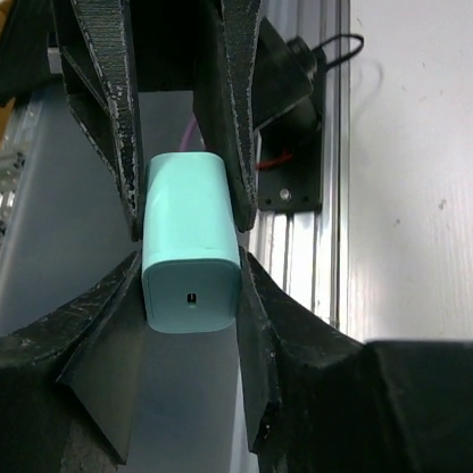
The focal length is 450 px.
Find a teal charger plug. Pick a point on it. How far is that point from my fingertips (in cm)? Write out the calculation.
Where the fingertips would meet: at (192, 260), depth ≈ 14.9 cm
Teal charger plug: at (190, 272), depth ≈ 11.9 cm
Forward = object depth - fingertip depth = 11.9 - 14.9 = -3.0 cm
Right of the fingertips ≈ 0.1 cm
Down from the fingertips ≈ -0.1 cm
Total distance = sqrt(forward^2 + right^2 + down^2) = sqrt((-3.0)^2 + 0.1^2 + (-0.1)^2) = 3.0 cm
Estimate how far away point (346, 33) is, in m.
0.513
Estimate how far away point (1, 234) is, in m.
0.695
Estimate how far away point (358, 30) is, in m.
0.516
